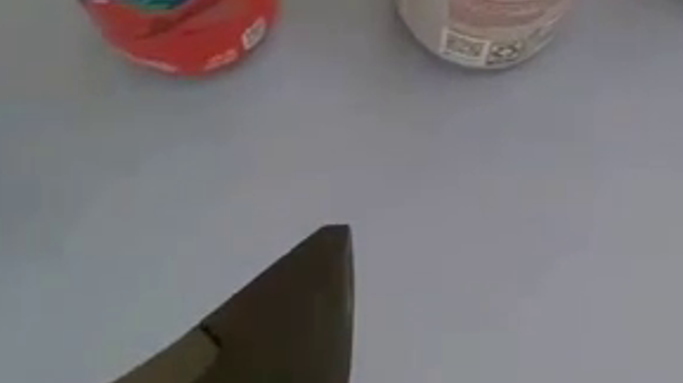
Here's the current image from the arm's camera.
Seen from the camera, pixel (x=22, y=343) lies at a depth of 27.0 cm.
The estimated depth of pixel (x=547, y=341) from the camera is 26.2 cm.
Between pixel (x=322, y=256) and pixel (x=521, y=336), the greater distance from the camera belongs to pixel (x=521, y=336).
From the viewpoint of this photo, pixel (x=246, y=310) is 7.9 cm away.
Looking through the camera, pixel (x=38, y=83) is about 29.1 cm away.
